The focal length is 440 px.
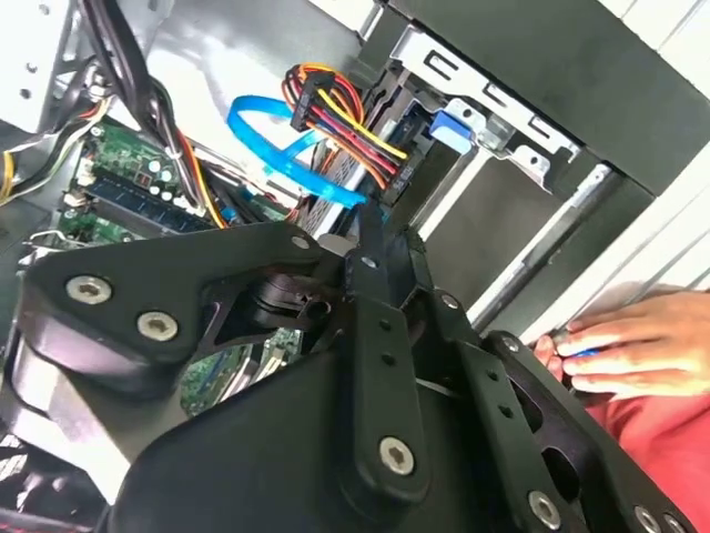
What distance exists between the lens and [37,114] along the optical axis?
0.158 meters

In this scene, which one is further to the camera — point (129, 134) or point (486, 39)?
point (129, 134)

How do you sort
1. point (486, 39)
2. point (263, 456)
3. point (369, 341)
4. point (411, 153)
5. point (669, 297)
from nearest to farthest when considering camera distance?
point (263, 456) → point (369, 341) → point (486, 39) → point (411, 153) → point (669, 297)

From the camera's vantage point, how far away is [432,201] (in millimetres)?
194

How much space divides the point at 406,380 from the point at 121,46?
7.26 inches

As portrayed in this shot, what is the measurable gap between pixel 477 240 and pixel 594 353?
0.729 feet

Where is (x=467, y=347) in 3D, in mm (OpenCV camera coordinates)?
(26, 19, 99)

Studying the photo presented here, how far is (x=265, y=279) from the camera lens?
0.335 ft

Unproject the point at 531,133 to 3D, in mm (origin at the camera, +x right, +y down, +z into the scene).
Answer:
(68, -49, 166)

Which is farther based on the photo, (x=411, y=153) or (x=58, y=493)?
(x=58, y=493)

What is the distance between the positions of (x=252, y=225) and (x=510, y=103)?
0.108m

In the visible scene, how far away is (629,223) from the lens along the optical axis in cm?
18.0

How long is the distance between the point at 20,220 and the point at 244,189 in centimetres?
17.8

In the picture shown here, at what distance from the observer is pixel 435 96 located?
17.5 centimetres

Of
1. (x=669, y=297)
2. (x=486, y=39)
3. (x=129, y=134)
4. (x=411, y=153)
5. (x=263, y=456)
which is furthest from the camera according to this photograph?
(x=669, y=297)

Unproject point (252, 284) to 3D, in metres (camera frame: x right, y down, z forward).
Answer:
(-0.023, 0.005, 0.100)

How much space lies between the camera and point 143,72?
0.194 m

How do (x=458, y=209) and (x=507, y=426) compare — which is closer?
(x=507, y=426)

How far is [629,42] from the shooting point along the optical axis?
0.146m

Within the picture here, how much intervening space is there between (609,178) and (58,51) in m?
0.209

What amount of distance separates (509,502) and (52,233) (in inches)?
14.34

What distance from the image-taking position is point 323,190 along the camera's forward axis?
18.3 centimetres

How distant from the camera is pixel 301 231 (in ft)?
0.386
